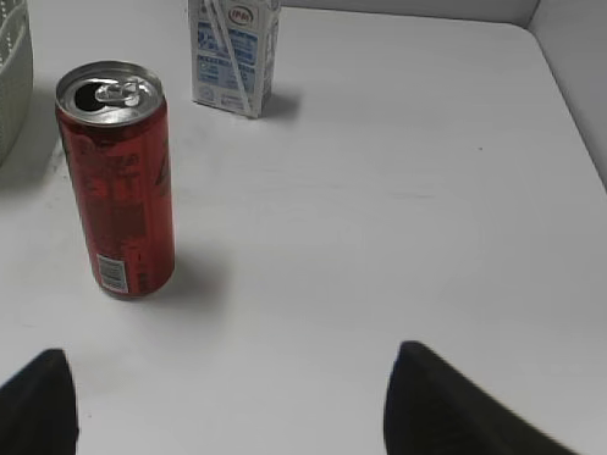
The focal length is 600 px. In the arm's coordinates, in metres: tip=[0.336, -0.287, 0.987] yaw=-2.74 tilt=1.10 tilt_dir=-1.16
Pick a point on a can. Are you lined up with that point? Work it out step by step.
Can: at (111, 104)
Spot straight below the gripper: below the image
Gap right in the image ≈ -0.057 m
Gap up in the image ≈ 0.189 m
Image right, in the arm's axes = (cos(yaw), sin(yaw)) = (cos(-2.74), sin(-2.74)) = (-0.920, -0.391)
Image up, in the arm's axes = (-sin(yaw), cos(yaw)) = (0.391, -0.920)
Move = gap right × image right + gap up × image up = -0.057 × (-0.920, -0.391) + 0.189 × (0.391, -0.920) = (0.126, -0.152) m
New position = tip + move = (0.336, -0.287) + (0.126, -0.152) = (0.462, -0.439) m
Distance to move = √(0.126² + (-0.152)²) = 0.197 m
Lined up (within 0.02 m)? 0.197 ≥ 0.02, so no
